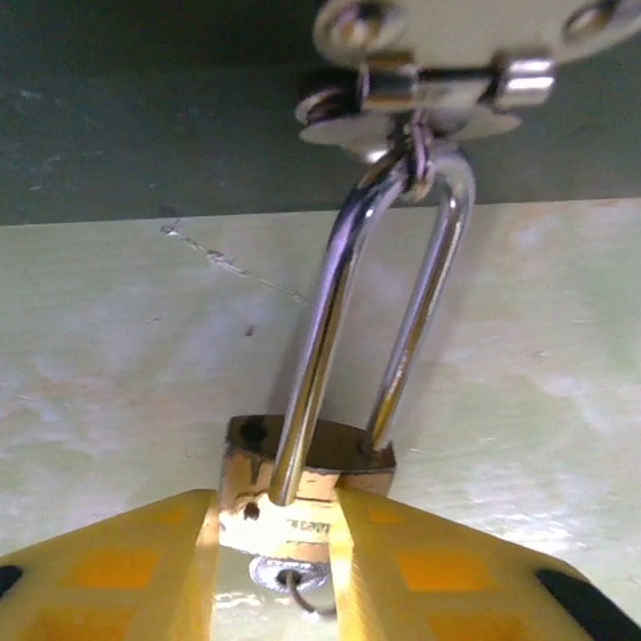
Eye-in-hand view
left/right shift for the brass padlock at (302, 461)	Right 0.2 inches
in-plane offset from the gripper axis to the silver keyhole at (295, 581)	Right 0.2 inches; down 1.1 inches
Vertical direction from the tool axis to the brass padlock at (302, 461) in wrist view	Up
depth to the silver keyhole at (295, 581)	4.3 inches
